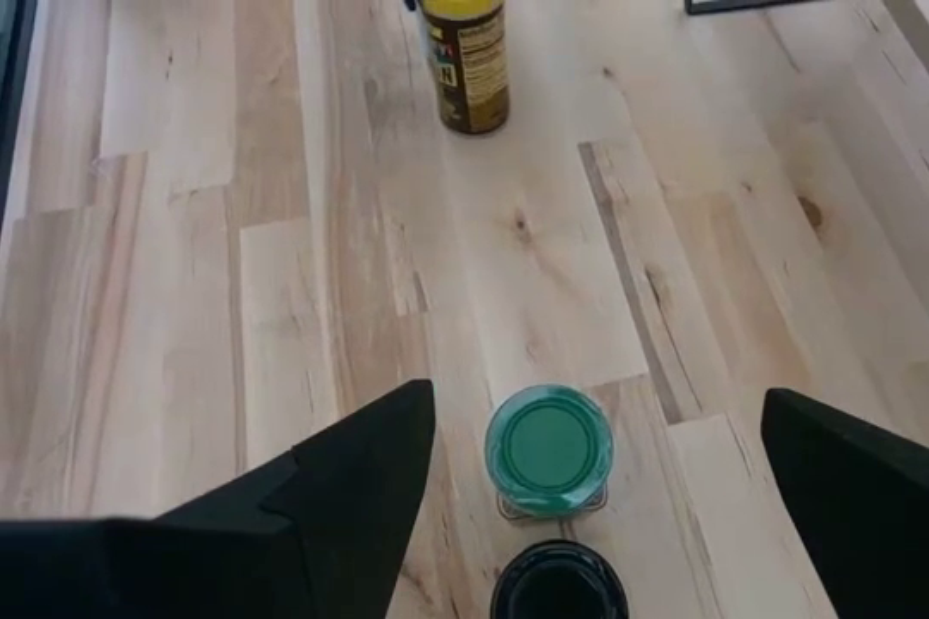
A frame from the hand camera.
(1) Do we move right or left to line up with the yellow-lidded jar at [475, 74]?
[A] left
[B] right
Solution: A
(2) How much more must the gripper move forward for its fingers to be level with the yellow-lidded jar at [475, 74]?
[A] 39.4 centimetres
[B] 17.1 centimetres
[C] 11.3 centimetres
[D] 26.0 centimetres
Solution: D
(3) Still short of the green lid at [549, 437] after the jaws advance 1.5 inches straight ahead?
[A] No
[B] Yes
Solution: B
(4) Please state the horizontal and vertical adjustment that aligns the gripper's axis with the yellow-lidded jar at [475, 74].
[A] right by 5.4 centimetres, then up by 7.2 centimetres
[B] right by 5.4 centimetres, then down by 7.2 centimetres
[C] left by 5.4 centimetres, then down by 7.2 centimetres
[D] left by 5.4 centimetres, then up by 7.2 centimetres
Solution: D
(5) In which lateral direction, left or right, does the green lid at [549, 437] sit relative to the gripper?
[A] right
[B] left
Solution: B
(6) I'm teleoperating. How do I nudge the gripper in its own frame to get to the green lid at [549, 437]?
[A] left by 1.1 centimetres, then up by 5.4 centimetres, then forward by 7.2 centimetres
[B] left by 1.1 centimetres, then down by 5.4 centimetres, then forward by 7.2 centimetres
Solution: B
